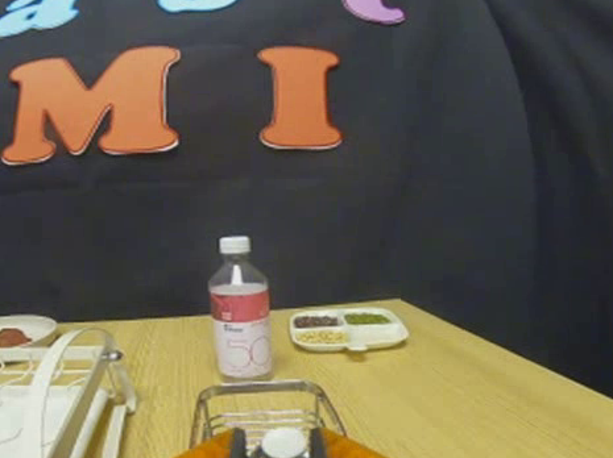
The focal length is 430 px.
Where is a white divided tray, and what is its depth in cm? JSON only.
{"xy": [347, 329], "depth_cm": 57.0}
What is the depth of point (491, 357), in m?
0.473
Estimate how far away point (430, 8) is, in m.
0.688
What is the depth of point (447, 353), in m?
0.498
